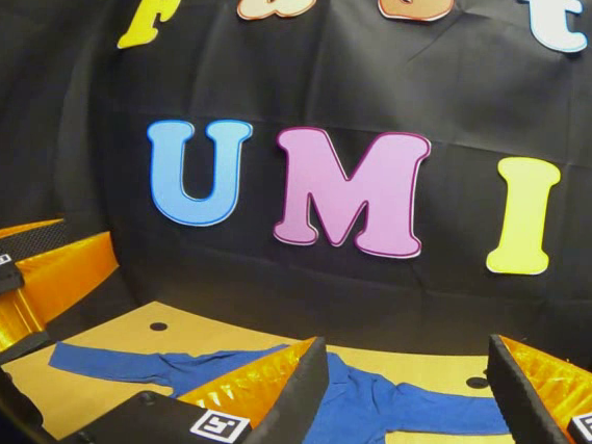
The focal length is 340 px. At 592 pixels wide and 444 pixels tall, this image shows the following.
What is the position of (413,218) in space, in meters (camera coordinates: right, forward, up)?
(0.262, 0.712, 0.006)

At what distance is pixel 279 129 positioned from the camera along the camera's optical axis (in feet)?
2.635

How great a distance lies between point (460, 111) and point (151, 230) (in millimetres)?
950

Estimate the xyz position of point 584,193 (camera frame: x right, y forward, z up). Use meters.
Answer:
(0.692, 0.584, 0.068)

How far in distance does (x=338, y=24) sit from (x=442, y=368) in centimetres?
105.6

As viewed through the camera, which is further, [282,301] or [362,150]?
[282,301]

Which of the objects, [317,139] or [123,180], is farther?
[123,180]

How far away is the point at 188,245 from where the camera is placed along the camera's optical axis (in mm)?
941

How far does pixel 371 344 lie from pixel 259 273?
36.8 cm

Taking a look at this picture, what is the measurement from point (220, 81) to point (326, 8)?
37.2cm

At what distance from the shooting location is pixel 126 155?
959 millimetres

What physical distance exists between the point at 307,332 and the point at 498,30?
108.8 cm

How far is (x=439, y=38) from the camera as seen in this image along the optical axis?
0.676m

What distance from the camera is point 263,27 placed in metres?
0.803

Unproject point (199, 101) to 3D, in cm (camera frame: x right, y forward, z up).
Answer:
(-29.4, 86.0, 36.6)

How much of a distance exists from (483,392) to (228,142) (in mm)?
924

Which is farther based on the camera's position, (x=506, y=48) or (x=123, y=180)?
(x=123, y=180)

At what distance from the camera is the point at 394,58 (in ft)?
2.330

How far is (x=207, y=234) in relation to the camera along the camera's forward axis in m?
0.909

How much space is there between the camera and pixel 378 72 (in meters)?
0.718

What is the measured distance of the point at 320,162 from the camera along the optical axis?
2.506 feet
